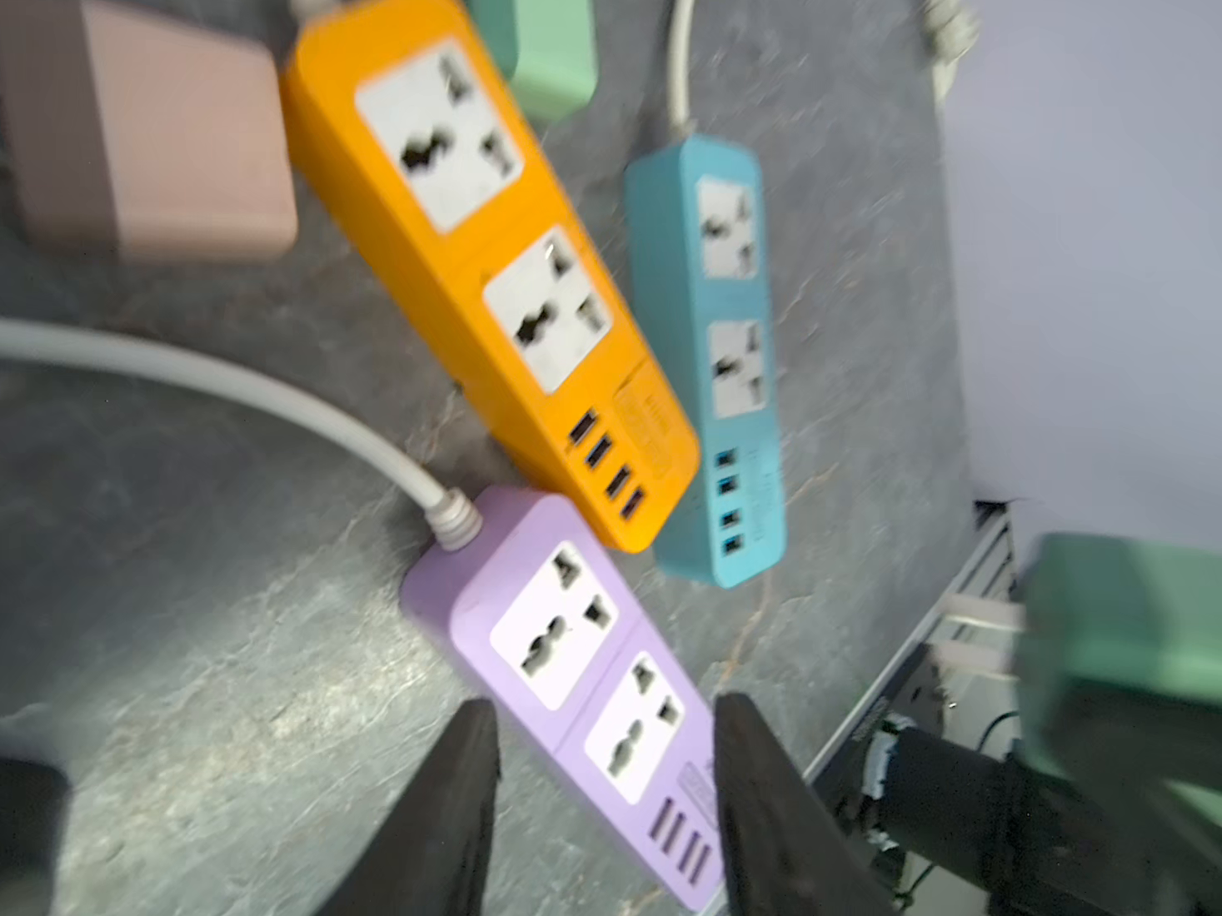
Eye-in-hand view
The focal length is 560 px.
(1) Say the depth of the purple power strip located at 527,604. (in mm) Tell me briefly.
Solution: 156 mm or so.
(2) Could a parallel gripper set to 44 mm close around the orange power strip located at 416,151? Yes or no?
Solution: No
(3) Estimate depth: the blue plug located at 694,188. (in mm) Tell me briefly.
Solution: Depth: 204 mm.
